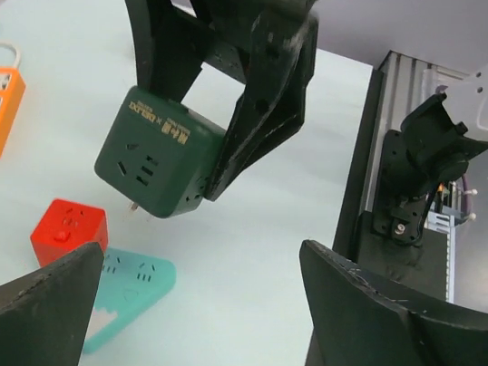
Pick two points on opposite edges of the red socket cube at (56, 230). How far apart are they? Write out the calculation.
Actual size: about 7.5 cm
Endpoints: (30, 238), (105, 218)
Size in the image = sqrt((105 - 30)^2 + (238 - 218)^2) = 78 px
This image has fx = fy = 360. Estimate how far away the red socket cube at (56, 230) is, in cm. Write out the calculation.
Distance = focal length * actual size / size in the image = 360 * 7.5 / 78 = 34.6 cm
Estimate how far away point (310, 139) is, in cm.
56.3
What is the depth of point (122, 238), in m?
0.46
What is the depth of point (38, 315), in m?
0.09
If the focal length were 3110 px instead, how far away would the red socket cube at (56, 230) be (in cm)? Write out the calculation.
Distance = focal length * actual size / size in the image = 3110 * 7.5 / 78 = 299.0 cm
